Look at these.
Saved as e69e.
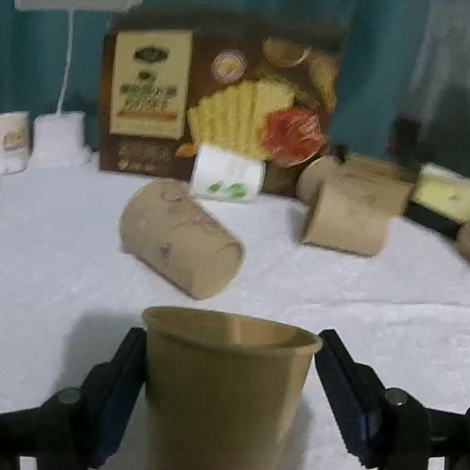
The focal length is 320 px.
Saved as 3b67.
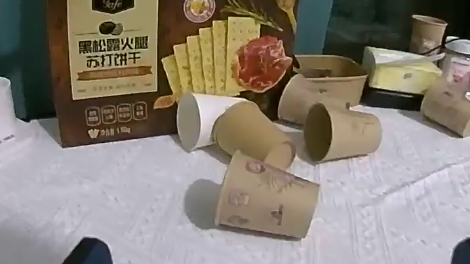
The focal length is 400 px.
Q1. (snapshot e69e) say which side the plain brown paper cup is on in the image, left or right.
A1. left

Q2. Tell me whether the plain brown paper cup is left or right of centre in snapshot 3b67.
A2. right

